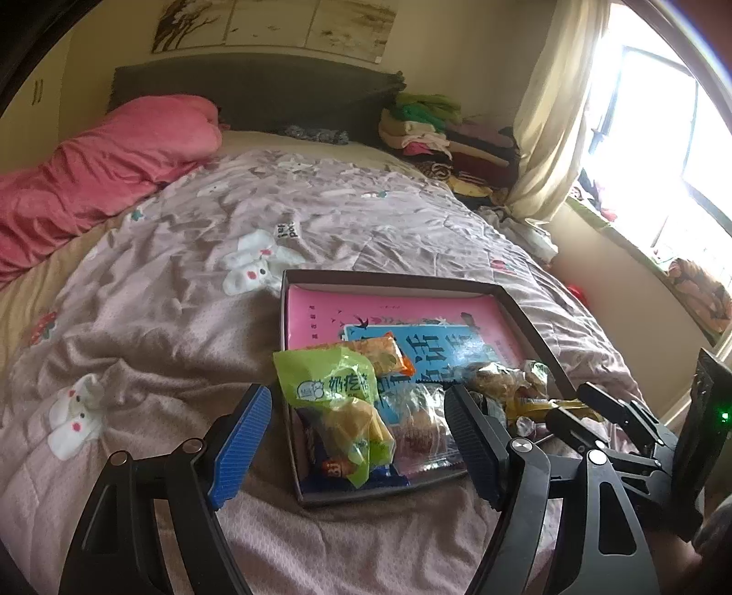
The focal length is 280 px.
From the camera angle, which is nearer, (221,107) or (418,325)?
(418,325)

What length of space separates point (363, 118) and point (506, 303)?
1850mm

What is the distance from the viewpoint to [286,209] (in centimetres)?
47.9

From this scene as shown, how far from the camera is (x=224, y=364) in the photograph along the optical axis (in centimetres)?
20.0

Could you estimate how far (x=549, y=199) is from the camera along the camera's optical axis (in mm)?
1339

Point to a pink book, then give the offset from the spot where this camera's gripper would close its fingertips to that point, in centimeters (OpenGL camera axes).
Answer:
(389, 311), offset (3.3, 3.7, -19.2)

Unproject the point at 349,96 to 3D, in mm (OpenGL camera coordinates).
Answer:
(-76, 1490, -1524)

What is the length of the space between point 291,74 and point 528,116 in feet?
5.346

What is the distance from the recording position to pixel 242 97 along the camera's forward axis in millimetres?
1342

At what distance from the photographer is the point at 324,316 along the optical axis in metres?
0.292

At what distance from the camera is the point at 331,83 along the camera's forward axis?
1448 millimetres

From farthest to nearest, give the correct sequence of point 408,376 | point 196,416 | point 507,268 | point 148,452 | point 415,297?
point 507,268 → point 415,297 → point 408,376 → point 196,416 → point 148,452

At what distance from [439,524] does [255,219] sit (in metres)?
0.464

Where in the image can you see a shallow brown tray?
(516,313)

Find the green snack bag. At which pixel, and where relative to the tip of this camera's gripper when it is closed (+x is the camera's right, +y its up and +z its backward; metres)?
(327, 382), offset (-0.021, -0.009, -0.044)

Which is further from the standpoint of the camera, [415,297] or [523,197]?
[523,197]

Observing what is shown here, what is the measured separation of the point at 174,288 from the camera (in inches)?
10.23

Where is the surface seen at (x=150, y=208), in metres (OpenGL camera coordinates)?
(-0.403, 0.202, -0.405)

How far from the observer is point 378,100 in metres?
1.583

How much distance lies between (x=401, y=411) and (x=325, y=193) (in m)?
0.553
